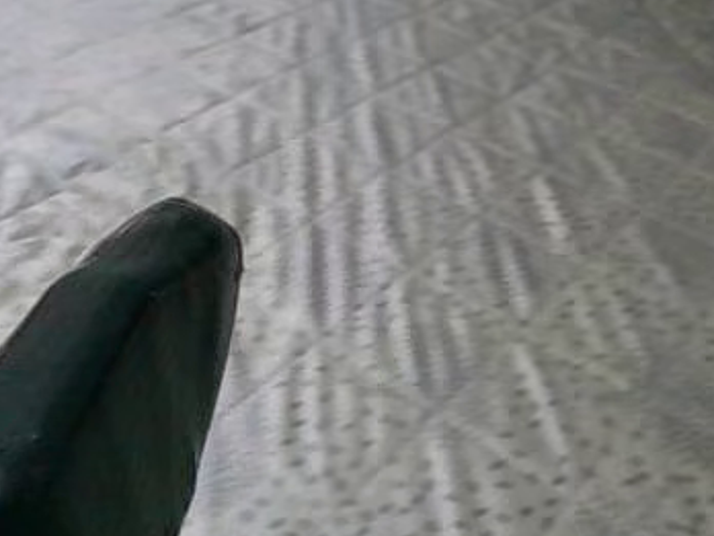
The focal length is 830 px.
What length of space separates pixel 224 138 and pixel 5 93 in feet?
0.756

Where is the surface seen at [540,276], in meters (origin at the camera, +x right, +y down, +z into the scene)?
(0.145, 0.006, 0.646)

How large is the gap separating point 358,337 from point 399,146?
9.65 inches

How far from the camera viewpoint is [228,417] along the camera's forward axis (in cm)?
54.5

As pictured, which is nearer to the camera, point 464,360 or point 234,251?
point 234,251

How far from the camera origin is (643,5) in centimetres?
103.5

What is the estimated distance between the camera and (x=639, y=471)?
51.5 cm

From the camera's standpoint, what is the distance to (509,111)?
0.829 metres

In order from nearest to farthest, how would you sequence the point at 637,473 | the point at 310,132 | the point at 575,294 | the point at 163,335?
the point at 163,335, the point at 637,473, the point at 575,294, the point at 310,132

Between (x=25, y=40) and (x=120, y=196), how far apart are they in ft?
1.038

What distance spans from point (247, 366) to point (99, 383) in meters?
0.514

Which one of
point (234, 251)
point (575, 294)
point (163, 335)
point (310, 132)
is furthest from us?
point (310, 132)

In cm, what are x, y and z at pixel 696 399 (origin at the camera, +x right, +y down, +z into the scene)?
(23.3, 9.0, 55.7)

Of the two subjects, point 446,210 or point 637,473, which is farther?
point 446,210

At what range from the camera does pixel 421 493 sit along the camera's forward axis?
19.82 inches

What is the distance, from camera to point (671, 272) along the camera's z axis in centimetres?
65.4

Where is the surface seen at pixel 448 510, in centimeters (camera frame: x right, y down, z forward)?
(5.5, 14.1, 49.5)

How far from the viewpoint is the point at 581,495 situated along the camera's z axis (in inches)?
19.74

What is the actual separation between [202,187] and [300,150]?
0.098 metres

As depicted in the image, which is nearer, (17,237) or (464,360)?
(464,360)

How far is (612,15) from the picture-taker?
1.010 metres

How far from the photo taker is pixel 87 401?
6.7cm

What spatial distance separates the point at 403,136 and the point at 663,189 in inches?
9.76
